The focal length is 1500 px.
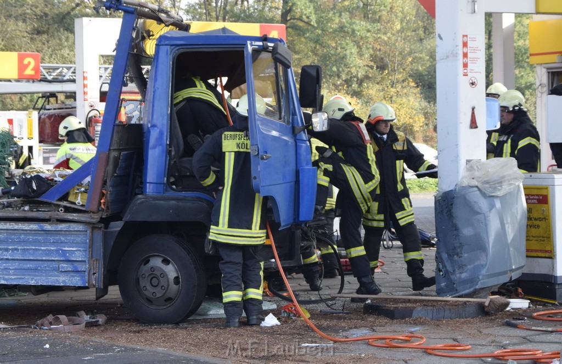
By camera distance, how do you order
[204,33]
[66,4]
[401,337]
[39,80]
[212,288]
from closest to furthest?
[401,337]
[204,33]
[212,288]
[39,80]
[66,4]

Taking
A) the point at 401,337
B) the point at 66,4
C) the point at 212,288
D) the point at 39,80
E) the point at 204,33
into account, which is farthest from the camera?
the point at 66,4

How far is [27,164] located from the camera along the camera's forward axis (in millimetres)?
16797

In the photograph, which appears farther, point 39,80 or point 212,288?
point 39,80

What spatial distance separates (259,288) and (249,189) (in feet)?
2.67

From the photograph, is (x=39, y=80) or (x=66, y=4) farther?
(x=66, y=4)

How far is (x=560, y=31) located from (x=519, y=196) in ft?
43.1

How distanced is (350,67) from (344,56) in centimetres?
131

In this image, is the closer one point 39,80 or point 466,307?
point 466,307

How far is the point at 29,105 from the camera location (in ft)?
217

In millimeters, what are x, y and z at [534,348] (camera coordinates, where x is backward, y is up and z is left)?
(-9484, -1053, -1603)

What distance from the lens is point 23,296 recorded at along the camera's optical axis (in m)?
15.4

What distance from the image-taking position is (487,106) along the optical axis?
14078 millimetres

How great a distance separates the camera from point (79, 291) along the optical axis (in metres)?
15.8

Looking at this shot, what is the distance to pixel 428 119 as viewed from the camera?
74687 millimetres

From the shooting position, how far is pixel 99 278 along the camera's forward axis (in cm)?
1173

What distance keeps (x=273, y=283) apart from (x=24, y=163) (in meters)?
3.41

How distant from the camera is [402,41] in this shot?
2822 inches

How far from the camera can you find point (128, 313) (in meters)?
13.0

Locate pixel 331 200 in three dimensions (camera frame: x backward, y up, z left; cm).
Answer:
(-1528, -19, -51)

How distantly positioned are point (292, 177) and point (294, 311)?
120 centimetres

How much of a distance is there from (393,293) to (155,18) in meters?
3.56

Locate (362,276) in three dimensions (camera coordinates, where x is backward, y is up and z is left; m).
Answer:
(-13.49, -0.85, -0.73)
